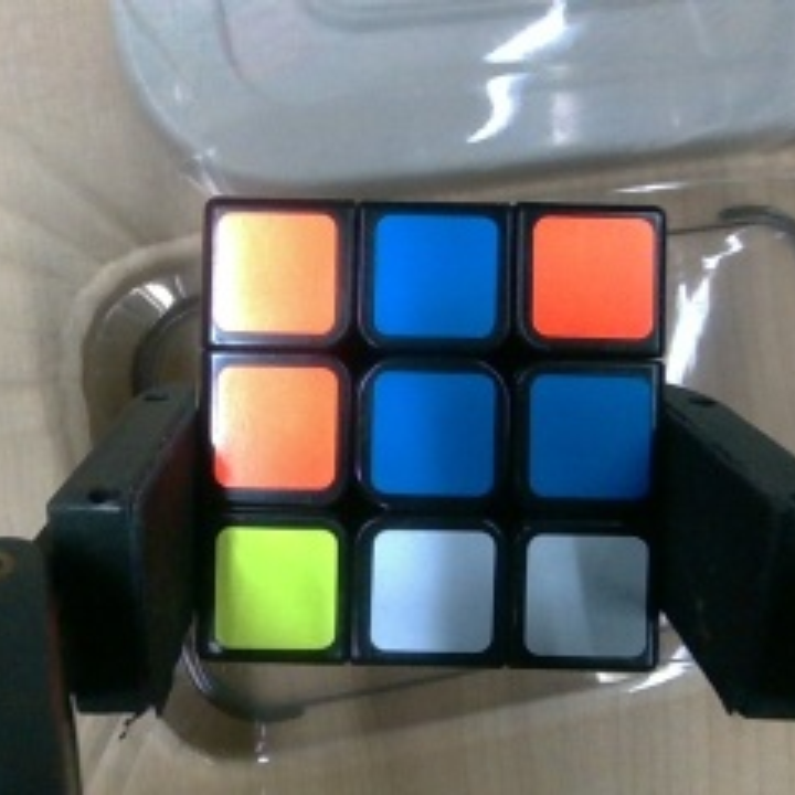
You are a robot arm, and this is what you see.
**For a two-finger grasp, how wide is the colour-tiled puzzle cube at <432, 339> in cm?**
5.9

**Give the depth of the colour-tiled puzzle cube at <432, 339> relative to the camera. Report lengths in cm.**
9.5

